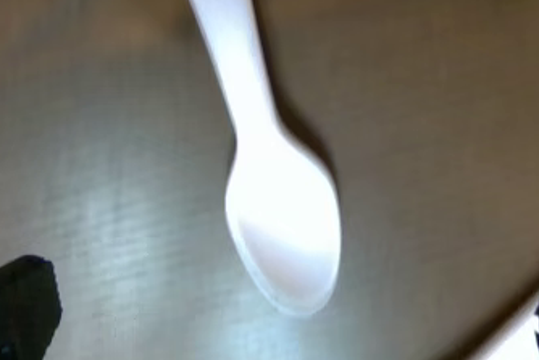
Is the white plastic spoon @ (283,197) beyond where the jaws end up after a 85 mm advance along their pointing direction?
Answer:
nope
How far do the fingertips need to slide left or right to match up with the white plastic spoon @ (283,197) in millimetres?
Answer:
left: 3 mm
